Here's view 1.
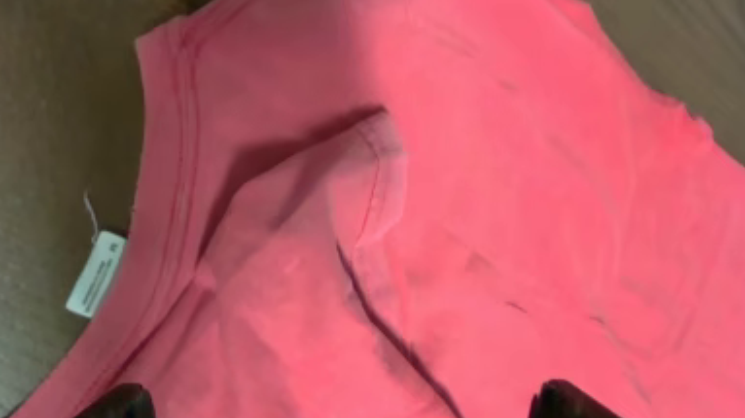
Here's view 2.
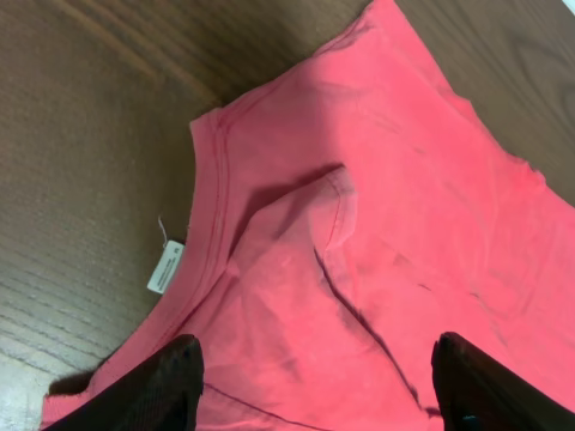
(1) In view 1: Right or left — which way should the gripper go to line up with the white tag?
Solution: left
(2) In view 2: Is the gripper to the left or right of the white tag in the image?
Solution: right
